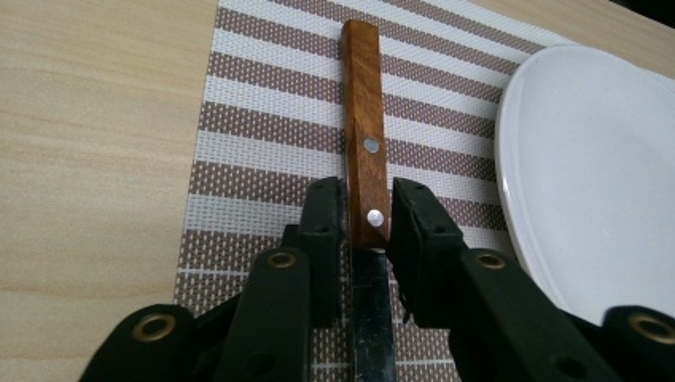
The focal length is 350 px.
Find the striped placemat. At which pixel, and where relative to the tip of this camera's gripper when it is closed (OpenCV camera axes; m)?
(263, 136), offset (-0.036, -0.027, 0.007)

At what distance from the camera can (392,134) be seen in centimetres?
14.2

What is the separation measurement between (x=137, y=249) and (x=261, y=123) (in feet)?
0.185

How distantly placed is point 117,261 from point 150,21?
85 millimetres

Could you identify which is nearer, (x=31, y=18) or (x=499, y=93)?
(x=31, y=18)

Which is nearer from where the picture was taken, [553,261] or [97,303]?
[97,303]

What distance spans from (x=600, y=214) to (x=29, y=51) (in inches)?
9.22

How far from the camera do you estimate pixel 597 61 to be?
19.2 centimetres

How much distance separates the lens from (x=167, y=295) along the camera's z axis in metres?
0.094

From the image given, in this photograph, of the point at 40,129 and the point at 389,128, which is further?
the point at 389,128

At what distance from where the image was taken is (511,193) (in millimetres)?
129

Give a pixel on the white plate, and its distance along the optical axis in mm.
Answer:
(589, 167), 174 mm

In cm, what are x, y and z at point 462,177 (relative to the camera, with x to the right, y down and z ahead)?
(5.3, -0.6, 14.7)

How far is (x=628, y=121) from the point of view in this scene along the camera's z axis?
20.0 cm

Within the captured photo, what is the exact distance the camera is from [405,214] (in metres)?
0.086

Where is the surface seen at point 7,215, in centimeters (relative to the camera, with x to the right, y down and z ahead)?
(-8.4, 0.6, 8.8)

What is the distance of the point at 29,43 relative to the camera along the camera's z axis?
0.345ft

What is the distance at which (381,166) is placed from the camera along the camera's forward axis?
4.16 inches

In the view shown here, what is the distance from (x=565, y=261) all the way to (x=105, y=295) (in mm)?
165

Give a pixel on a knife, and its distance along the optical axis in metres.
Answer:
[365, 150], 0.106 metres
